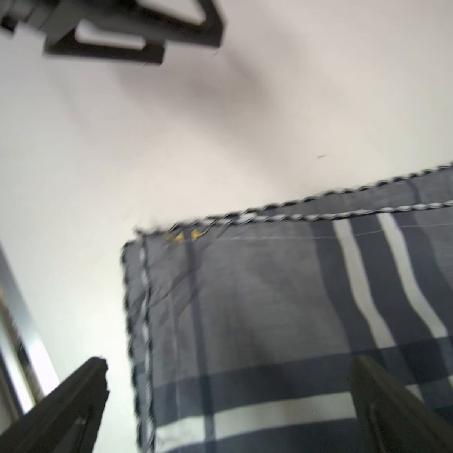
How far does the arm still need to advance before the fingertips are even with the cloth near (428, 271) (inches)? Answer in a sentence.
For the fingertips to be even with the cloth near (428, 271), the arm must advance 4.4 inches.
I need to line up with the cloth near (428, 271). How far sideways (inches)? Answer in a sentence.
The horizontal offset in the image from the tool tip to the cloth near (428, 271) is 6.6 inches to the right.
